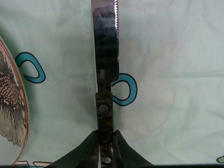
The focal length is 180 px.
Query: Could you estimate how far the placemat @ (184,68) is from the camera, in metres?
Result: About 0.132 metres from the camera.
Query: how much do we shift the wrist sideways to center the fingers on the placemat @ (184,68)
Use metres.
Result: It's 0.059 metres to the right.
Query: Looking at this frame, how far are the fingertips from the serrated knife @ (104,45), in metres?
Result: About 0.071 metres straight-line.
